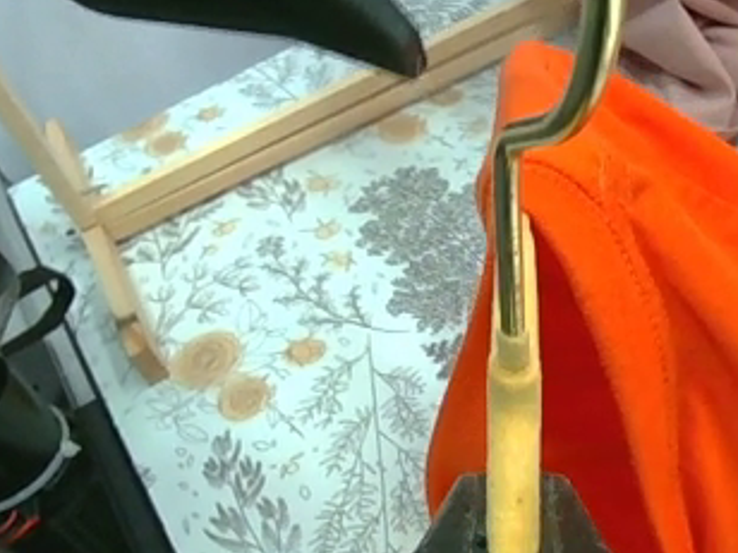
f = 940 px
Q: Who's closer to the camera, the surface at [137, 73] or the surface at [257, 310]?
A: surface at [257, 310]
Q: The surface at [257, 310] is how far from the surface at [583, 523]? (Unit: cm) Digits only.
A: 43.0
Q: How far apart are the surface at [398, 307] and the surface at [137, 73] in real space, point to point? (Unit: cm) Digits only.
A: 35.2
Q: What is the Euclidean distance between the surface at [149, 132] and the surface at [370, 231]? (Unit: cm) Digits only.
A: 22.4
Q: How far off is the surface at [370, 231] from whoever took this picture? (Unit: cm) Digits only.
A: 55.7
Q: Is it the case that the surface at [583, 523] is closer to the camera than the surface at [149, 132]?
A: yep
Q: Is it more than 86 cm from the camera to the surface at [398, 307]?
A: nope
